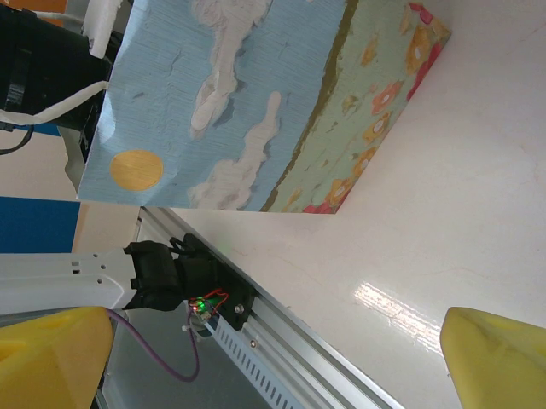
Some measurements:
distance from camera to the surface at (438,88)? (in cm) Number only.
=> 31.1
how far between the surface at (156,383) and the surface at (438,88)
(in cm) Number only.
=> 69.0
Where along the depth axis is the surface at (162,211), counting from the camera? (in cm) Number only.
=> 68.3
